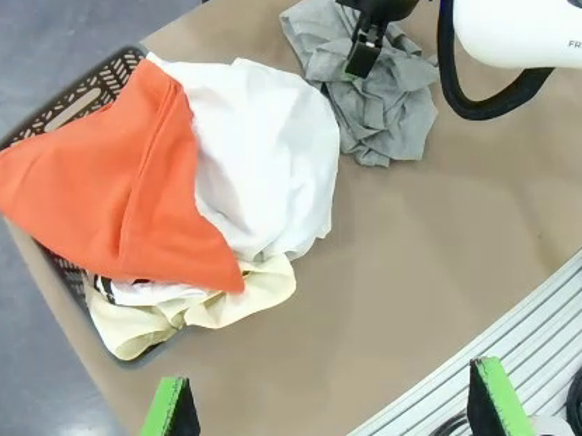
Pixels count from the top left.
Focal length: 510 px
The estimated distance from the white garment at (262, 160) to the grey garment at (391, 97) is 237 mm.
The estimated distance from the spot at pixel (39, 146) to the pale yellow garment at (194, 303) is 215 mm.
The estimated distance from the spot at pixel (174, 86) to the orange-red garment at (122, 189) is 109 mm.
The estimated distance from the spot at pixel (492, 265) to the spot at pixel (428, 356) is 149 mm.
